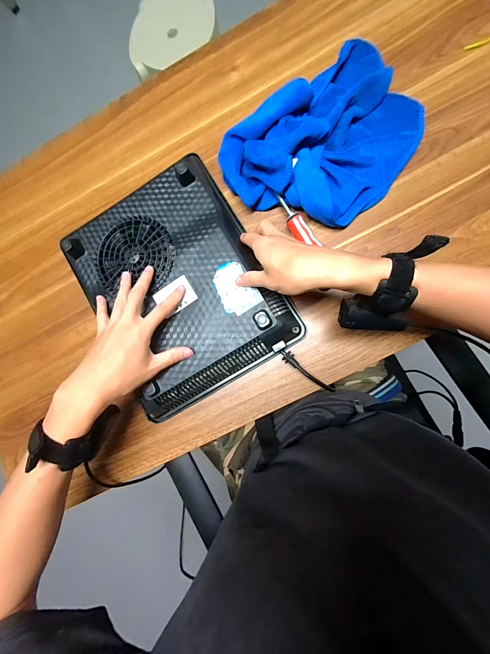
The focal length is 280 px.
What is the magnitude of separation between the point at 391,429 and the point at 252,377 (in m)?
0.199

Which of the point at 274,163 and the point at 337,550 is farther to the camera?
the point at 274,163

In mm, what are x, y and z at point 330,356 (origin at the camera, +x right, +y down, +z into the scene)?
(124, 43, 418)

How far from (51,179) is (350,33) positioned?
555 millimetres

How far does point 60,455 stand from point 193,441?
187 millimetres

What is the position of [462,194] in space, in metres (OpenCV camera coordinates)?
(0.315, -0.192, 0.414)

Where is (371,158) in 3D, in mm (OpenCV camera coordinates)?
(184, -246, 413)

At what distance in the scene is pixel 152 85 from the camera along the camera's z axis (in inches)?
18.93

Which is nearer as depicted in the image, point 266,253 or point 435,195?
point 266,253

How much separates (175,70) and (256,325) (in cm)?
46.9

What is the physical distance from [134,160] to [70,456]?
0.462 m

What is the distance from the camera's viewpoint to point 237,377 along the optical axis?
424mm

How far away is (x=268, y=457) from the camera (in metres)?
0.494

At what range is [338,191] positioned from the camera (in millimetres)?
411

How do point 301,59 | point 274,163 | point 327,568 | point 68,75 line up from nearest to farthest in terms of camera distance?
point 327,568, point 274,163, point 301,59, point 68,75

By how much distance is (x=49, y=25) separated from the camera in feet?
4.931

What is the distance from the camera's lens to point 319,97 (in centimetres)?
41.9

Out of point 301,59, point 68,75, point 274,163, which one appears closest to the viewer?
point 274,163

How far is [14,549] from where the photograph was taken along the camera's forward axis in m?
0.282

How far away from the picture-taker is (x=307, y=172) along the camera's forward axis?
15.40 inches

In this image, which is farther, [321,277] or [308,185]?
[308,185]

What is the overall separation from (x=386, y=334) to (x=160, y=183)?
0.402 m

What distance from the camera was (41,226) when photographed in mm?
488
